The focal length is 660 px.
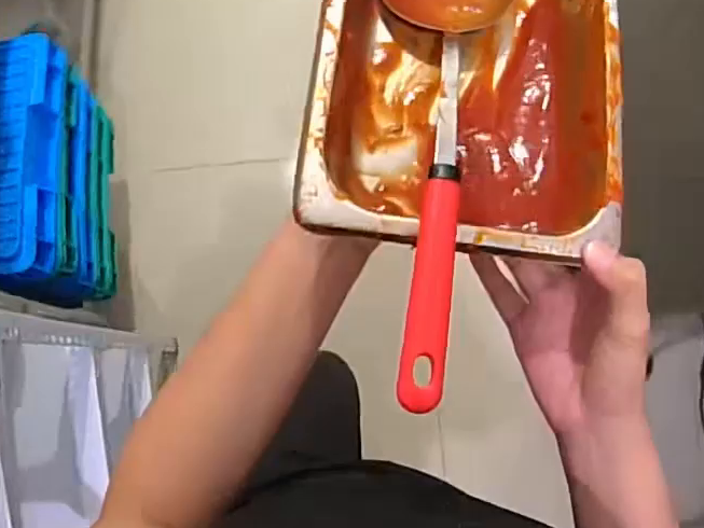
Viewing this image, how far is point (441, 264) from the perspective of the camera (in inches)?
11.15

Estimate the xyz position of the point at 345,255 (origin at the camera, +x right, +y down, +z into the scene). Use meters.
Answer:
(-0.003, -0.005, 0.370)

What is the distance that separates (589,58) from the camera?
32.7 centimetres

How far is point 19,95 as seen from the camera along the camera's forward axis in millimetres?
834

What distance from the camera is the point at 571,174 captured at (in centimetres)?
32.8

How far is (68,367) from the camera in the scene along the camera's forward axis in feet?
2.668

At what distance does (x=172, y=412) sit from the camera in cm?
34.0

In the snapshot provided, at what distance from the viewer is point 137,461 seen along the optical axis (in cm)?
33.3

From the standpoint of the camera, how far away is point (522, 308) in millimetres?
365

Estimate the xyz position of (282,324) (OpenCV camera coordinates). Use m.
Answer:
(-0.038, 0.033, 0.356)

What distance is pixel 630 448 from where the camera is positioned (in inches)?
12.23
